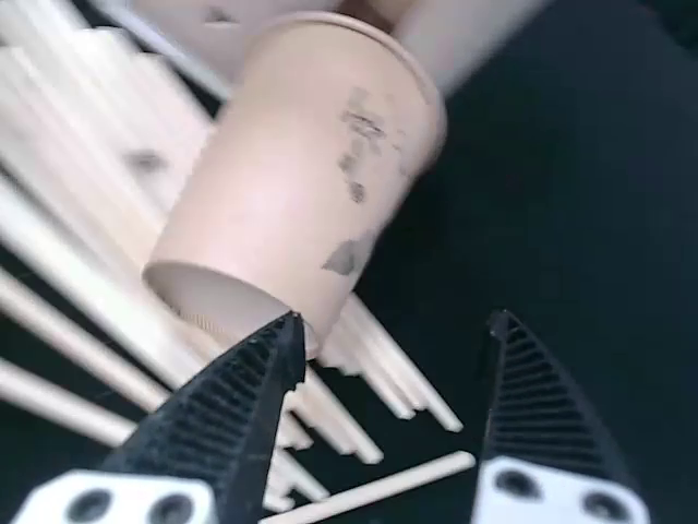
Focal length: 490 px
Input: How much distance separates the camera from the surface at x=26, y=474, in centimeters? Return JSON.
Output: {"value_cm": 14.4}
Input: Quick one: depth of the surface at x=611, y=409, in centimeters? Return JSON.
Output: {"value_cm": 23.0}
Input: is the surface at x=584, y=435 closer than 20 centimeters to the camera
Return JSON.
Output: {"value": true}
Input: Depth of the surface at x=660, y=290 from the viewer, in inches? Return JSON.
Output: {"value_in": 10.5}
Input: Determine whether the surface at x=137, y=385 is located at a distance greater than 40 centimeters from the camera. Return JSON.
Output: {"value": false}
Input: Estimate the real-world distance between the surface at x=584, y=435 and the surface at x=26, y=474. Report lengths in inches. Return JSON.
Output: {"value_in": 5.9}
